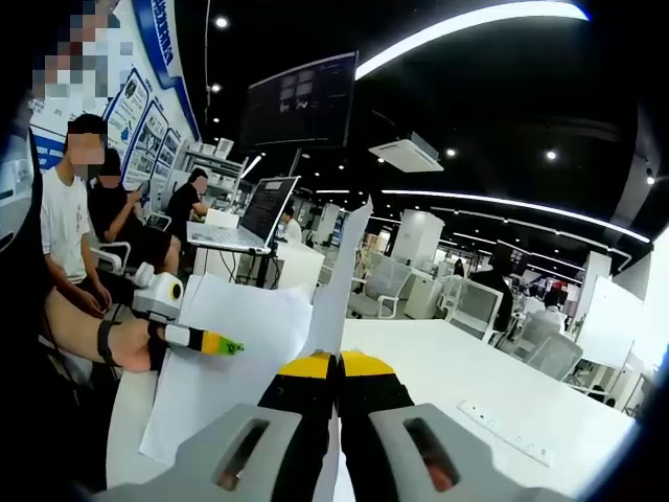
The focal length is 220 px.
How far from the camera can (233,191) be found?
4.18 m

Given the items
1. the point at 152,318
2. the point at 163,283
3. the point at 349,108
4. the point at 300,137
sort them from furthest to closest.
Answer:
the point at 300,137
the point at 349,108
the point at 163,283
the point at 152,318

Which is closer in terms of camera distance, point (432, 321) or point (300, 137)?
point (300, 137)

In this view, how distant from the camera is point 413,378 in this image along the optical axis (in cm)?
42.8

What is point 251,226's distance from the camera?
786mm

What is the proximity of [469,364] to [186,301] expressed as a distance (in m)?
0.75

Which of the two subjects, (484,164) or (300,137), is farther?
(484,164)

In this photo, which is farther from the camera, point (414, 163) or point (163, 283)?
point (414, 163)

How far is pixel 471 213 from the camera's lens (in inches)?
191.21

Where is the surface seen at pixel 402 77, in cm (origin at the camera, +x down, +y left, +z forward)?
(-199.1, -76.8, 180.6)

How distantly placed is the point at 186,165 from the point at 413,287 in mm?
5256

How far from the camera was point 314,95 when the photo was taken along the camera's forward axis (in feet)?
1.97

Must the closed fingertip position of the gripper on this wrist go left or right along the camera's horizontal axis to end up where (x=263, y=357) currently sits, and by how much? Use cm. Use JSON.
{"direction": "left", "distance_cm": 9.8}

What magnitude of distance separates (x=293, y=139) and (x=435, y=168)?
10.232ft

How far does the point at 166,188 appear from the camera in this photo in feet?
10.38

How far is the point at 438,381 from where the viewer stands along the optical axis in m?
0.43

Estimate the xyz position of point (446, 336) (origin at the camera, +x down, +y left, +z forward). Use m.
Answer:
(0.334, -0.457, 0.773)

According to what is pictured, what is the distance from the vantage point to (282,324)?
0.28 meters

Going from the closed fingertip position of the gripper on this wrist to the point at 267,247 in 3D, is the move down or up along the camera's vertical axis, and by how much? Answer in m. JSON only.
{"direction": "up", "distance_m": 0.077}

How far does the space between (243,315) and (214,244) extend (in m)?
0.36

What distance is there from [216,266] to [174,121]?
9.023ft

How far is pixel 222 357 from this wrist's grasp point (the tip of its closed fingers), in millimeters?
194

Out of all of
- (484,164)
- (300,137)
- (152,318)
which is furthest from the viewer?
(484,164)

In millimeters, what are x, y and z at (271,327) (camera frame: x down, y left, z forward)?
(98, 85, 275)

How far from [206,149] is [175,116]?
1539 mm

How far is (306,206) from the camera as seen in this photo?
5504 millimetres

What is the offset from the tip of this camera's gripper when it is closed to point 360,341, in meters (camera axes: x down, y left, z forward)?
(0.181, -0.057, 0.438)
